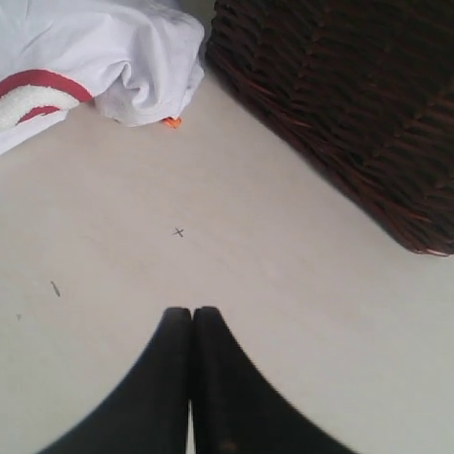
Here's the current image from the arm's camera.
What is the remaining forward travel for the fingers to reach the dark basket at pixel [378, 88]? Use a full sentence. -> The forward offset of the dark basket from the gripper's fingertips along the approach axis is 20.0 centimeters.
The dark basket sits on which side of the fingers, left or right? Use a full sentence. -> From the hand's current position, the dark basket is to the right.
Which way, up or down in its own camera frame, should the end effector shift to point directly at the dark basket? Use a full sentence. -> As shown by the wrist cam, the gripper reaches the dark basket in aim by moving up.
